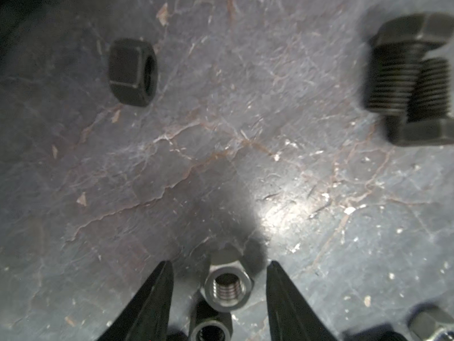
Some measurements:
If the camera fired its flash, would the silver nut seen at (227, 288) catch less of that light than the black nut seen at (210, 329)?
Yes.
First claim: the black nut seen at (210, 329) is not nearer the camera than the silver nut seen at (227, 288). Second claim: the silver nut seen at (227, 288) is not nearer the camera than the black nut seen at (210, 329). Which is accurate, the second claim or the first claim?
The second claim.
